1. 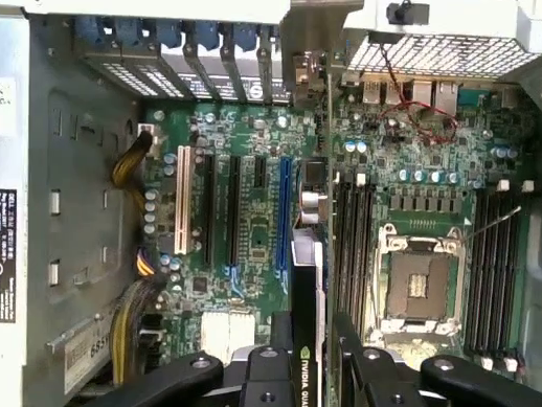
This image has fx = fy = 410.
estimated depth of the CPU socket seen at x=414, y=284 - 340 mm
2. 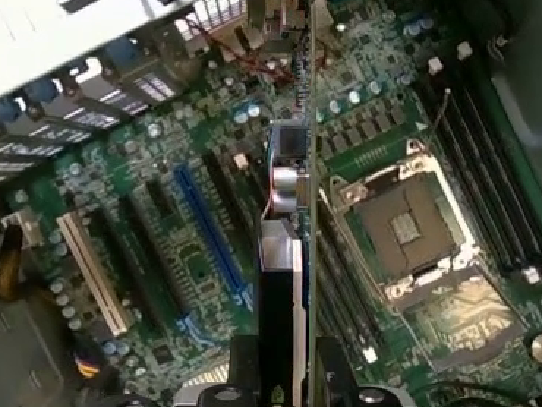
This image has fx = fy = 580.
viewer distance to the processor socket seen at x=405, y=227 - 383 mm
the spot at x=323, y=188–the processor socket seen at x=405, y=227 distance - 60 mm
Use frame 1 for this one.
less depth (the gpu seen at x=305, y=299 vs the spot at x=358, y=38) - The gpu seen at x=305, y=299
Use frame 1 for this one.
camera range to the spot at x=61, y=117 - 226 mm
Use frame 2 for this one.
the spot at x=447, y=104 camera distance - 380 mm
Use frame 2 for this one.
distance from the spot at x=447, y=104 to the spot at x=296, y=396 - 282 mm
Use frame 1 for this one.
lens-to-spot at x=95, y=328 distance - 280 mm
